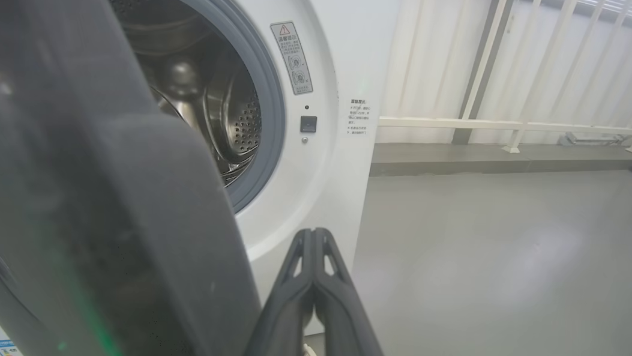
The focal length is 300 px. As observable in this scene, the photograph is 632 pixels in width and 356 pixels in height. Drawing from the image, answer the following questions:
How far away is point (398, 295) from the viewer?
713 mm

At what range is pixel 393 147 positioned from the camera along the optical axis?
1442 mm

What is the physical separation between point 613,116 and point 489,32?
0.896m

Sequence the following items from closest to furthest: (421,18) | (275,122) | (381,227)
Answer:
(275,122)
(381,227)
(421,18)

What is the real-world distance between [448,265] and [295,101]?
683 millimetres

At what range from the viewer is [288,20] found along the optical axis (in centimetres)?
31.8

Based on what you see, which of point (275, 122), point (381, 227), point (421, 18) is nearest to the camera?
point (275, 122)

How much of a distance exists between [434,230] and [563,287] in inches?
14.31

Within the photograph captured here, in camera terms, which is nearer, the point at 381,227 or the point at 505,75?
the point at 381,227

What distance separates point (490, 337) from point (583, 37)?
1.344 m

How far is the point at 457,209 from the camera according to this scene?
3.529ft

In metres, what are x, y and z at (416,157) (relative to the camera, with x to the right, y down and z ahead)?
(0.450, -0.092, 1.345)

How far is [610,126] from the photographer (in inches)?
58.30

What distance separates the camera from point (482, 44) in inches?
49.36

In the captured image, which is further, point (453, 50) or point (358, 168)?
point (453, 50)

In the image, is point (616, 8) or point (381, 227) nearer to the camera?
point (381, 227)

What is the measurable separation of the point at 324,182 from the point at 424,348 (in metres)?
0.441

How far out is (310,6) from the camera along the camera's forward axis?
30.8 centimetres

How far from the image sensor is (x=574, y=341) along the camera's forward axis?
627 millimetres

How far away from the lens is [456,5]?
3.823ft

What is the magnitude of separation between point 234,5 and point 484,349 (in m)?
0.750

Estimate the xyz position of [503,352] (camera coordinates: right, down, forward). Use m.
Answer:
(0.388, 0.364, 0.595)

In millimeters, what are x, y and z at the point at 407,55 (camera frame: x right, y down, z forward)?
(378, -508, 1233)
